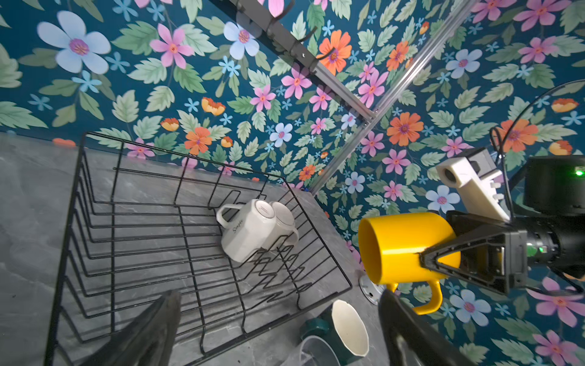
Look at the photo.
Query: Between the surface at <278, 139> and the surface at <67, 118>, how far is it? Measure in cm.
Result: around 51.3 cm
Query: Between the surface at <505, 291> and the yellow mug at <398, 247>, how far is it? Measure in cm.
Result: around 10.3 cm
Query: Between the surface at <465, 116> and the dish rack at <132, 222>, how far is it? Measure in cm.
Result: around 93.7 cm
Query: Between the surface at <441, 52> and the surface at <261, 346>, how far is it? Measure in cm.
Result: around 97.5 cm
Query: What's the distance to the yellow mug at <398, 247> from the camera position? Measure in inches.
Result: around 9.4 in
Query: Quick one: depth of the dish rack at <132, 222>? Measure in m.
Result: around 0.379 m
